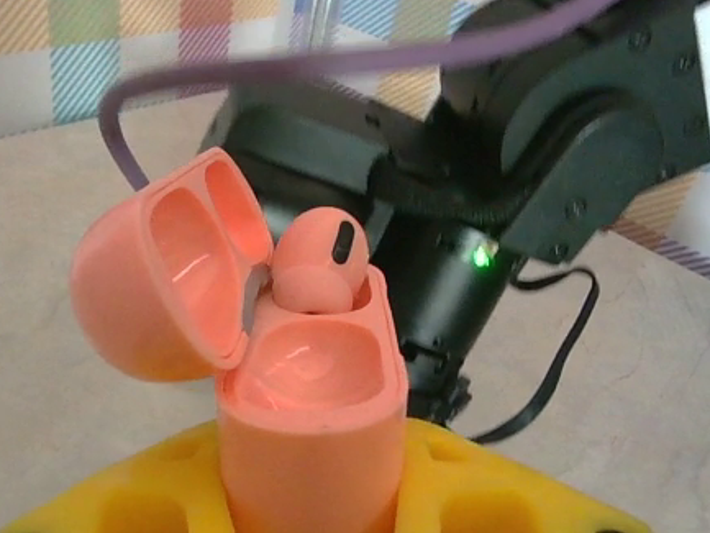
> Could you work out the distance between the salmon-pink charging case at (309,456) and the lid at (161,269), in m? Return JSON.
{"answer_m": 0.023}
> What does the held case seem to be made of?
It seems to be made of smooth, glossy plastic.
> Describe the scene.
A gripper holds a small open case with one earbud in it and an empty slot beside it. Behind it is a black robotic arm with a small lit indicator and some cables. A pale surface and a checked cloth fill the background.
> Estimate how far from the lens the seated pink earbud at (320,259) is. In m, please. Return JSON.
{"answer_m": 0.095}
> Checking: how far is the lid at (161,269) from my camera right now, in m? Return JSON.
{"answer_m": 0.062}
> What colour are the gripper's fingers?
Yellow
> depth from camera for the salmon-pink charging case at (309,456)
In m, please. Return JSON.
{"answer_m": 0.064}
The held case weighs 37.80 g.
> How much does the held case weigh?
The held case weighs 37.80 g.
